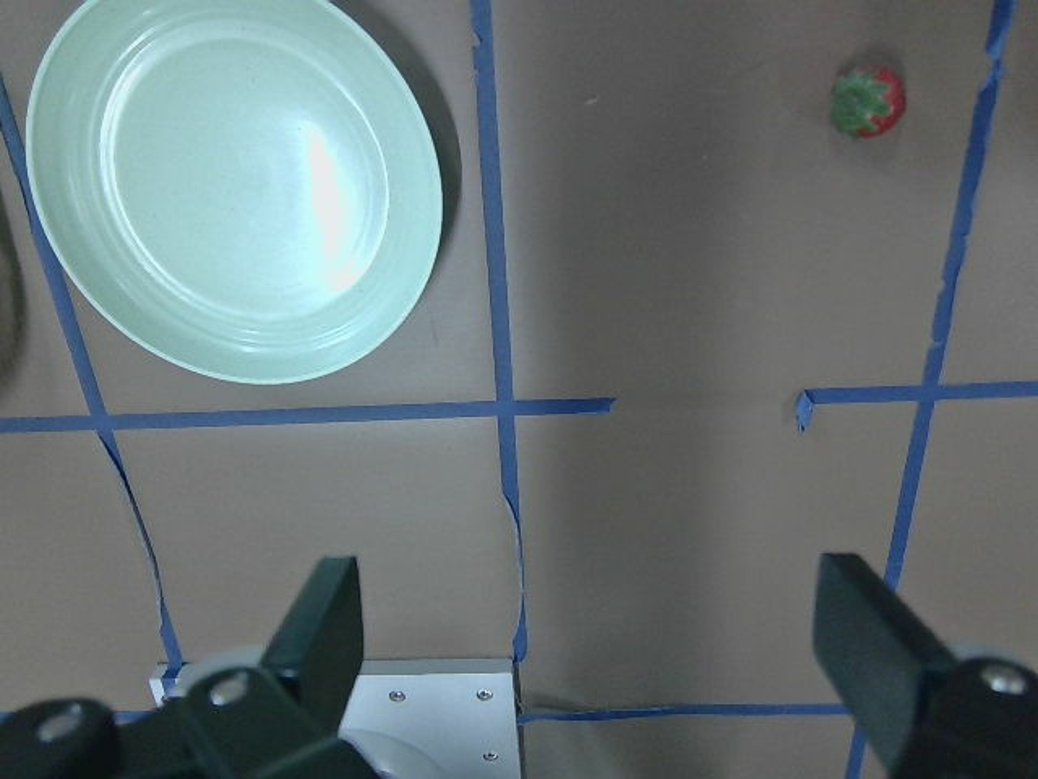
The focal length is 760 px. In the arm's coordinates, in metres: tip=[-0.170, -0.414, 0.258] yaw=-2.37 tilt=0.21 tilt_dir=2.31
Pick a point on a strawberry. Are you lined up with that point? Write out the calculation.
Strawberry: at (870, 90)
Spot straight below the gripper: (567, 260)
Offset right in the image ≈ 0.133 m
Offset up in the image ≈ 0.082 m
Image right, in the arm's axes = (cos(yaw), sin(yaw)) = (cos(-2.37), sin(-2.37)) = (-0.717, -0.697)
Image up, in the arm's axes = (-sin(yaw), cos(yaw)) = (0.697, -0.717)
Move = offset right * image right + offset up * image up = 0.133 * (-0.717, -0.697) + 0.082 * (0.697, -0.717) = (-0.038, -0.151) m
New position = tip + move = (-0.170, -0.414) + (-0.038, -0.151) = (-0.208, -0.565) m
Length of the move = sqrt((-0.038)^2 + (-0.151)^2) = 0.156 m
Lined up (within 0.02 m)? 0.156 >= 0.02, so no
